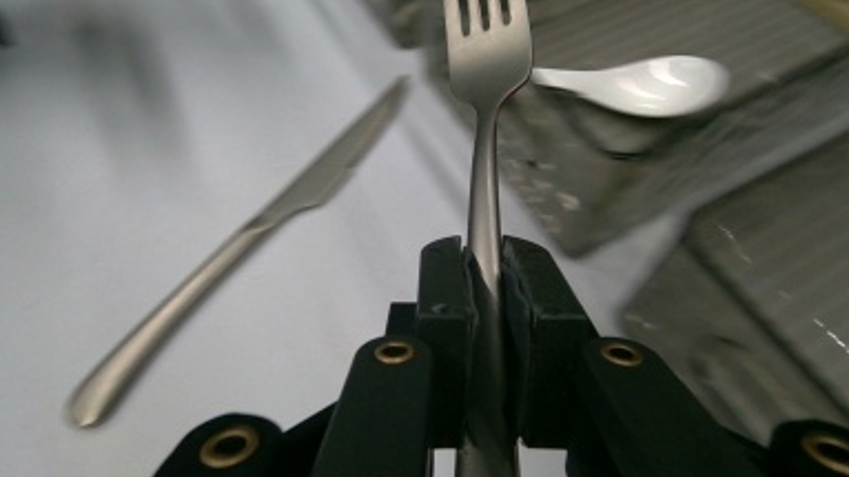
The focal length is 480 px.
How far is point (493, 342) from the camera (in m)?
0.090
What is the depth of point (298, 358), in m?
0.208
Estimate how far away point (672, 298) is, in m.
0.163
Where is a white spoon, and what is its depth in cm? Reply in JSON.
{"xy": [666, 87], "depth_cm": 24.8}
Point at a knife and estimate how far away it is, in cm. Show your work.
Location: (315, 185)
Edge pixels: (71, 420), (404, 94)
Span in pixels = √((404 - 71)² + (420 - 94)²) = 466 px
True span ≈ 22.3 cm
Distance = focal length · true span / span in pixels = 480 · 22.3 / 466 = 23.0 cm
